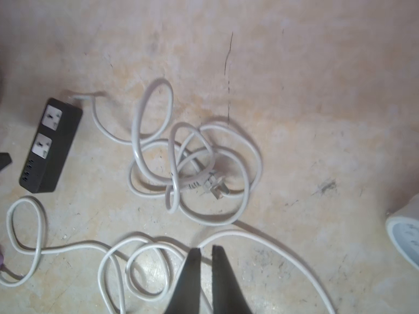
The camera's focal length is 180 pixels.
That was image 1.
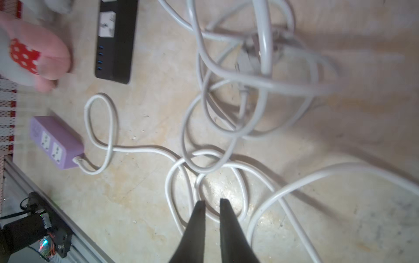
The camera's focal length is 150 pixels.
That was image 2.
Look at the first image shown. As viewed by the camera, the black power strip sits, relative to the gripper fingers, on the left.
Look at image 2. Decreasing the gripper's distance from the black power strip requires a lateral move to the left.
